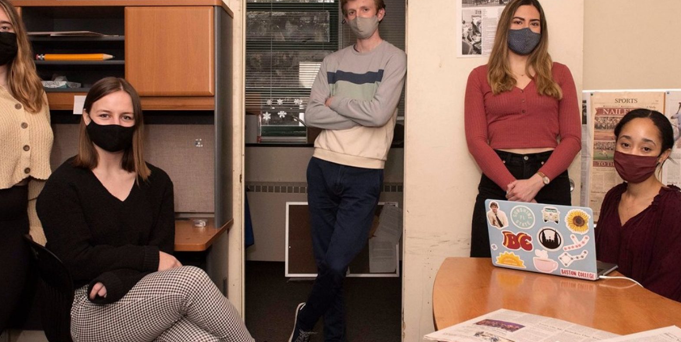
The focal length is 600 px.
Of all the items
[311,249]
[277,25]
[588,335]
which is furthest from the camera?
[277,25]

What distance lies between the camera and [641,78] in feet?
9.78

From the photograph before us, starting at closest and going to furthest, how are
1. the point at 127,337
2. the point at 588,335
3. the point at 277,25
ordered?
the point at 588,335
the point at 127,337
the point at 277,25

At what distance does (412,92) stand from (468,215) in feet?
2.07

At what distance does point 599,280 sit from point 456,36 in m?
1.45

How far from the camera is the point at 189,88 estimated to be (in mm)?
2482

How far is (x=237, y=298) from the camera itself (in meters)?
2.84

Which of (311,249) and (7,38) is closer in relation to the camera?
(7,38)

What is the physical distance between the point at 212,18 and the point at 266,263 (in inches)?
117

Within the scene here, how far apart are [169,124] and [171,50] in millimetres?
490

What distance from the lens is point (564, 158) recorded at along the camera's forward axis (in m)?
2.40

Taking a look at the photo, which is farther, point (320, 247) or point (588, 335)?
point (320, 247)

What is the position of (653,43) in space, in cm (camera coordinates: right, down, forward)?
(152, -62, 296)

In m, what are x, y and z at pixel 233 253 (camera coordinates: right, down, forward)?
(-0.51, 0.39, 2.84)

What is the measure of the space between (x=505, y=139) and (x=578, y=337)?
1.38m

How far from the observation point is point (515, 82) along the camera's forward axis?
2467mm

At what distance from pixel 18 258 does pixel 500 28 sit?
2.08 m

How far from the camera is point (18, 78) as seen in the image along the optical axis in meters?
2.11

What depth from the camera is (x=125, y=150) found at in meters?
2.11

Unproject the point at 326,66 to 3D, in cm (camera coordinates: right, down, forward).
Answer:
(-7, -50, 282)

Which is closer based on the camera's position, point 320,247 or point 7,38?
point 7,38

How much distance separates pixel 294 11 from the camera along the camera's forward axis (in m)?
5.18

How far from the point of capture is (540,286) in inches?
61.5
